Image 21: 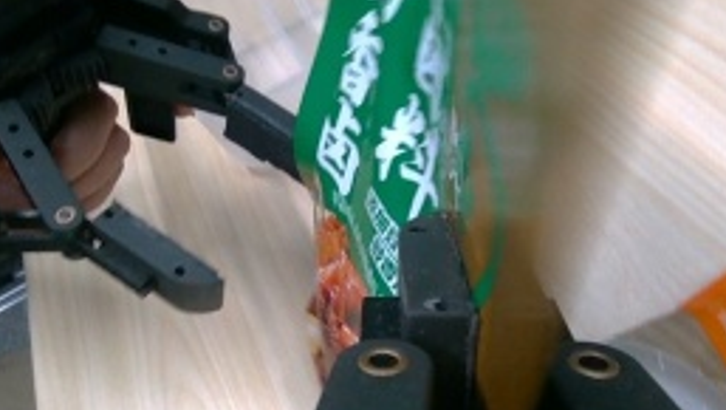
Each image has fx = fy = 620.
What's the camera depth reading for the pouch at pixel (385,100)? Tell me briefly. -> About 15.1cm from the camera.
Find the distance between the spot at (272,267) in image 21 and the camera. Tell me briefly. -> It's roughly 30.2cm from the lens.
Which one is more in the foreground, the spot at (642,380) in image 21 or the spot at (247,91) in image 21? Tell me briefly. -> The spot at (642,380) in image 21 is nearer.
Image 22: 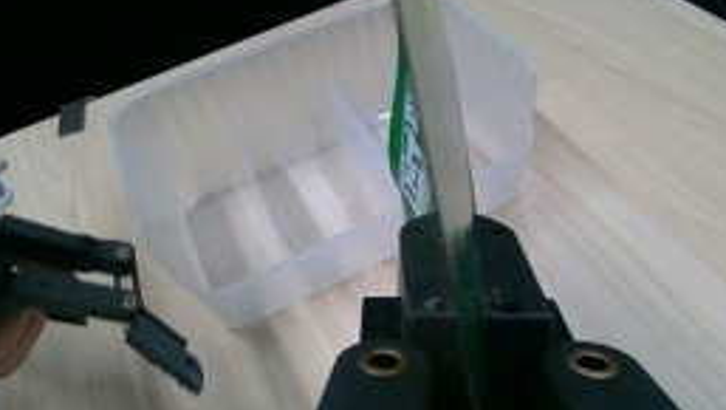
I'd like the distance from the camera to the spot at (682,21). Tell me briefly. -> The depth is 51.0cm.
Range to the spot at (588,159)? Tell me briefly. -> Estimated at 41.9cm.
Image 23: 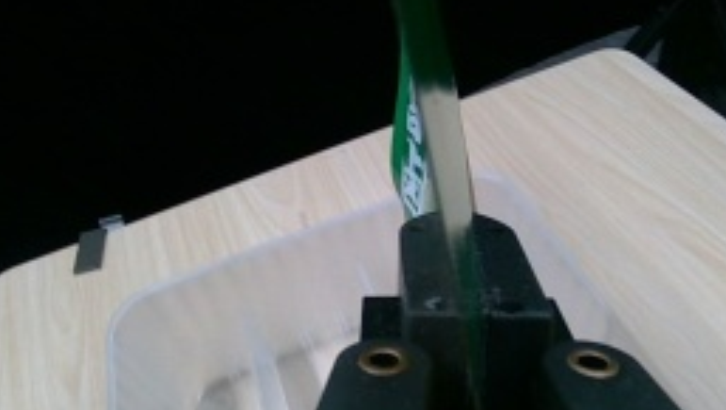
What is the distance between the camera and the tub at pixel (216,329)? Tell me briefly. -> It's about 37.4cm away.
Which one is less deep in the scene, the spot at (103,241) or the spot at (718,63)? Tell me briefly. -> I'd say the spot at (103,241).
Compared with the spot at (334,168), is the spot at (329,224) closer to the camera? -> yep
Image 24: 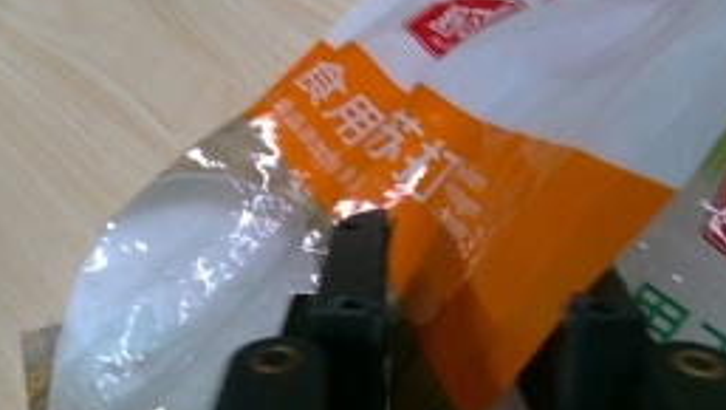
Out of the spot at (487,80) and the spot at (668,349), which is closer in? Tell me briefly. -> The spot at (668,349) is nearer.
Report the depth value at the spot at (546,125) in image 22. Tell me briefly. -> It's about 44.9cm away.
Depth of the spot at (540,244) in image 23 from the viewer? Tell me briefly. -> Looks like 33.5cm.
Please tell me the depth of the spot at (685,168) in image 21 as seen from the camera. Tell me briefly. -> Roughly 26.2cm from the viewpoint.
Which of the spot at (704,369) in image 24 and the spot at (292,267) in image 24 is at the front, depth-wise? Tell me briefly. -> The spot at (704,369) in image 24 is closest.
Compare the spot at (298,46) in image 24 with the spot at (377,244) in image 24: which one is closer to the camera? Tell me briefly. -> The spot at (377,244) in image 24 is closer.
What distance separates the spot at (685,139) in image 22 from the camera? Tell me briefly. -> 41.7cm, roughly.
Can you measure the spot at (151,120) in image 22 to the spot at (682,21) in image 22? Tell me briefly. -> 43.3cm or so.
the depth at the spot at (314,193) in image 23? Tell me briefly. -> The spot at (314,193) in image 23 sits about 51.0cm away.
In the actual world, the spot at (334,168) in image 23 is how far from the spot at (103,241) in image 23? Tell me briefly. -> About 19.9cm, straight-line.
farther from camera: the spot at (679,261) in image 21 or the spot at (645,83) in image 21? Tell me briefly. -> My answer is the spot at (645,83) in image 21.
